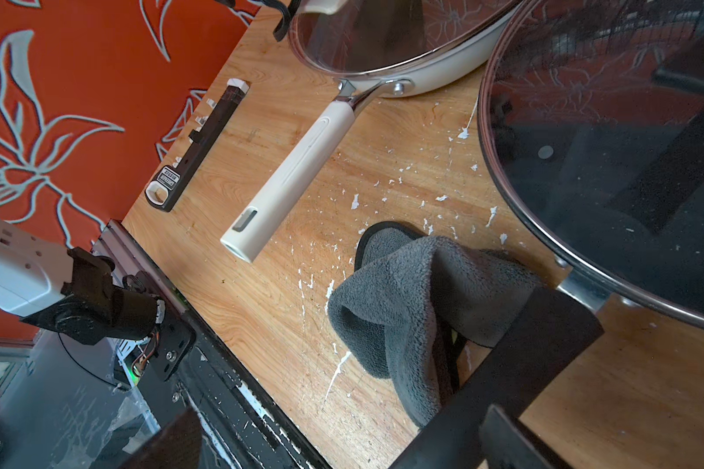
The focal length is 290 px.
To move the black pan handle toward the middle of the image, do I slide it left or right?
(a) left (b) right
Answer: (a)
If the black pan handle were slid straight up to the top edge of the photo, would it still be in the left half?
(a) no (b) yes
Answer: (a)
